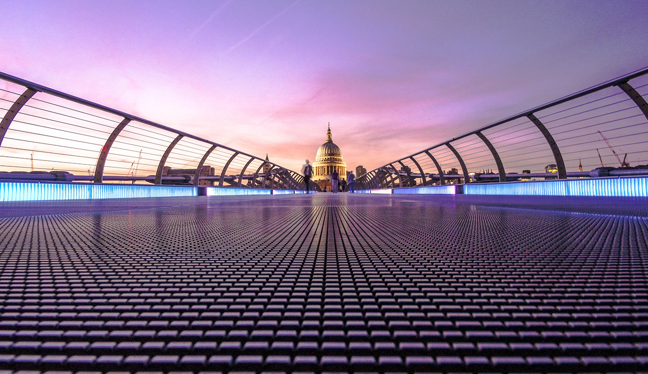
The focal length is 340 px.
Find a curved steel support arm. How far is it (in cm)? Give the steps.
Location: (551, 146)
Endpoints: (532, 114), (566, 178)
Span in pixels = √((566 - 532)² + (178 - 114)²) = 72 px
Physical span ≈ 100.6 cm
Depth = focal length × physical span / span in pixels = 340 × 100.6 / 72 = 475.1 cm
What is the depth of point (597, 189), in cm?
452.9
